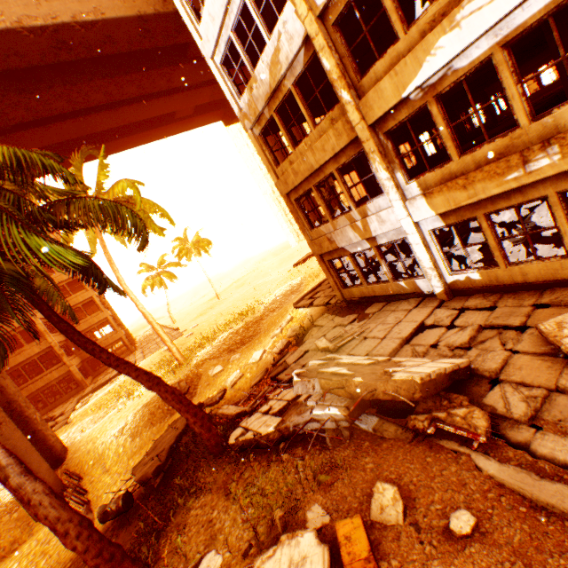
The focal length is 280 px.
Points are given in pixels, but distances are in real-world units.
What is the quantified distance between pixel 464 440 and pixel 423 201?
588cm

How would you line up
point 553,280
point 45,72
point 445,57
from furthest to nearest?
point 45,72 > point 553,280 > point 445,57

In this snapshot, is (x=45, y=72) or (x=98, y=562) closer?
(x=98, y=562)

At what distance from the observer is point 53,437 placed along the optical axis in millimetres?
15875

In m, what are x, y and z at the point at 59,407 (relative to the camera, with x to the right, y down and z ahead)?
(-20.61, 11.39, 26.12)

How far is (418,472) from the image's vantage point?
420 cm

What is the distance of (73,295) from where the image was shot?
33438 millimetres

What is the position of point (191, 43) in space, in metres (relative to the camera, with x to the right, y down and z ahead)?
(-5.53, -14.32, 16.94)

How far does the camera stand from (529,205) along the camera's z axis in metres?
11.4

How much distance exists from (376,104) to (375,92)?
0.26 meters

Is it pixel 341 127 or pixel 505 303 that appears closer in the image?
pixel 505 303

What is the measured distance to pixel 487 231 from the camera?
713 centimetres

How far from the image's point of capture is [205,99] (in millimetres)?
22625

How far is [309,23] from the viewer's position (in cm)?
756

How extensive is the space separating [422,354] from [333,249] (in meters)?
5.89

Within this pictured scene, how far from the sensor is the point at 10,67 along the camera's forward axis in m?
12.4

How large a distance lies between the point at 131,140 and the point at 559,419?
27641 mm

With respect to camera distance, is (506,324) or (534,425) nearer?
(534,425)

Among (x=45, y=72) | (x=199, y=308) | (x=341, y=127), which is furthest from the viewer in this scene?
(x=199, y=308)

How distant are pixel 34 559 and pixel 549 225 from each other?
2148cm

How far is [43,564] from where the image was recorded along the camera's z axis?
395 inches

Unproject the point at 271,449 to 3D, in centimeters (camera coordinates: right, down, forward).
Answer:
(-29, 368, 632)

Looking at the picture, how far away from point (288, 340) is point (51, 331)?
97.9 ft
